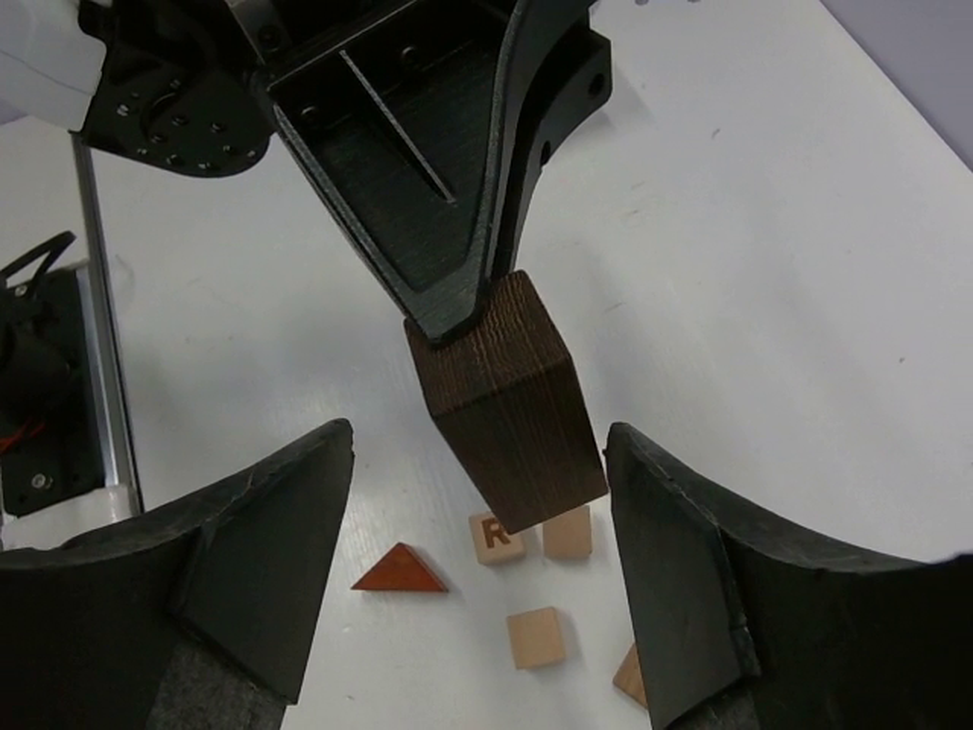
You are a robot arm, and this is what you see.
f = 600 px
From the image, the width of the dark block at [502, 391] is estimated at 1.1 inches.
